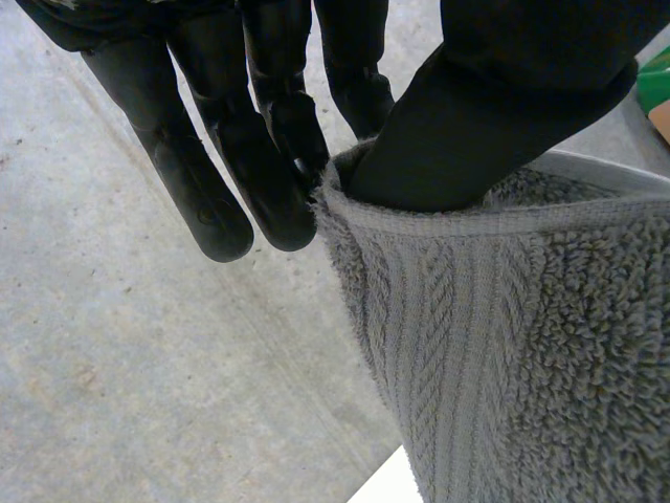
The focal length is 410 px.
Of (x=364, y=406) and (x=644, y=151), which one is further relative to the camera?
(x=644, y=151)

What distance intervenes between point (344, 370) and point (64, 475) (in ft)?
1.43

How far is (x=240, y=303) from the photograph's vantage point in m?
0.70

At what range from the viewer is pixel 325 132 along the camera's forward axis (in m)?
0.84

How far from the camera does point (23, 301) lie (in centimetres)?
60.3

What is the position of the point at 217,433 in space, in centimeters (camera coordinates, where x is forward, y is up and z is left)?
(63.6, -27.8, 18.5)

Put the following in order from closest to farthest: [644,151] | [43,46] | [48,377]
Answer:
1. [48,377]
2. [43,46]
3. [644,151]

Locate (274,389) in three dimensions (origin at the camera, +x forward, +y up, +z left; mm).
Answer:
(679, -222, 101)

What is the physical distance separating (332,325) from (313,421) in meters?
0.16

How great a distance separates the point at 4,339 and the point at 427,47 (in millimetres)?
1002

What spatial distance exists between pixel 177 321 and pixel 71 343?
0.15 metres

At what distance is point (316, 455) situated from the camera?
0.67 m

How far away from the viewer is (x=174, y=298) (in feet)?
2.19

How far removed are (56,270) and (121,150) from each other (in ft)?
0.74

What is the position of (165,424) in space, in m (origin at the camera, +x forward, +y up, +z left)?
(0.618, -0.257, 0.257)

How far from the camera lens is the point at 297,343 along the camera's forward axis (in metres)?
0.71

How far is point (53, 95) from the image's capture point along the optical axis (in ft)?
2.25

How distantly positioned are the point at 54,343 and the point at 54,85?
432mm

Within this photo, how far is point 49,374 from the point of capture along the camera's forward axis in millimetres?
591

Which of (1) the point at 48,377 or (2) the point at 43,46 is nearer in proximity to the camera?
(1) the point at 48,377

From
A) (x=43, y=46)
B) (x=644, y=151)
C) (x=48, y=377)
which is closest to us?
(x=48, y=377)

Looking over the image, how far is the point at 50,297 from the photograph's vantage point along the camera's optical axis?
2.016 feet
